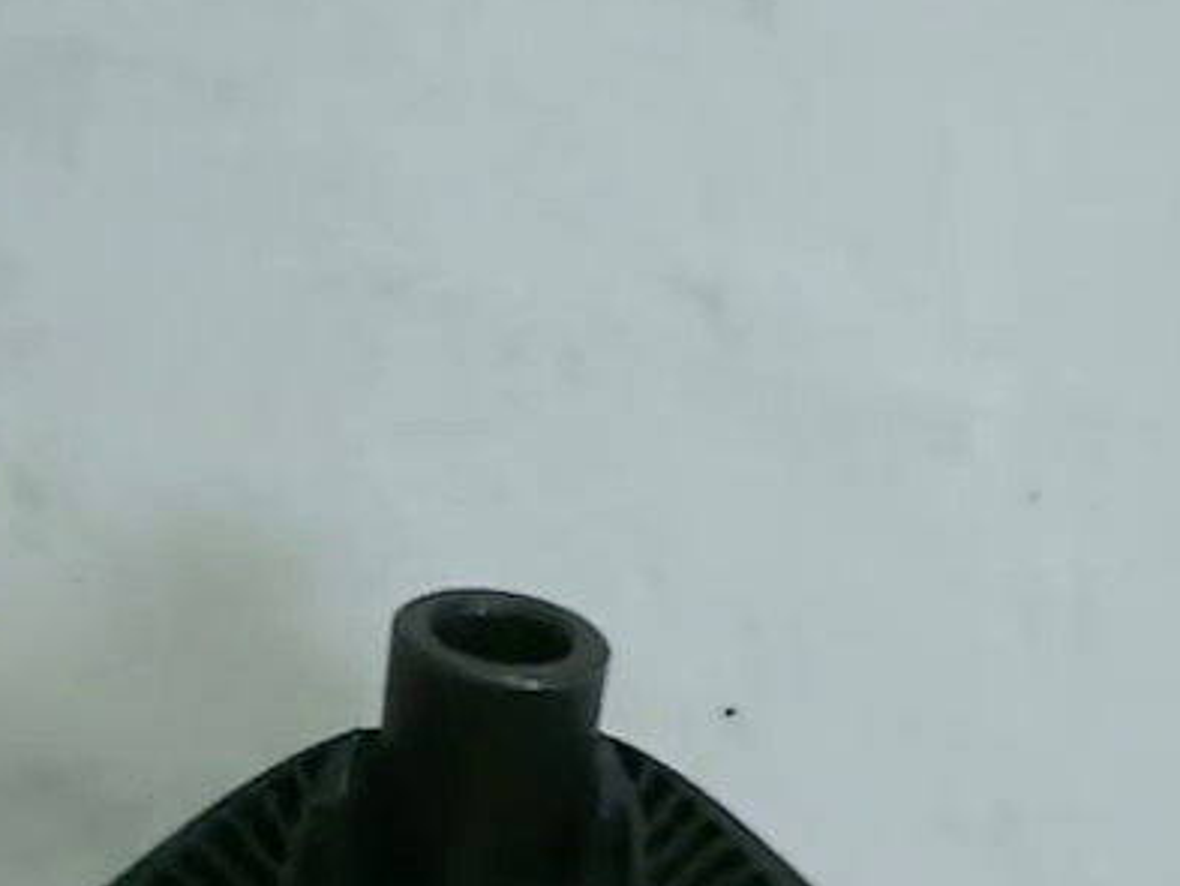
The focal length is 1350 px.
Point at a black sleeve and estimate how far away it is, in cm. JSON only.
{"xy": [493, 698], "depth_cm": 11.3}
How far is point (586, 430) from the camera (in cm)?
17.3
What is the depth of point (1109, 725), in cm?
17.9
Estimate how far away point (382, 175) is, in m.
0.18
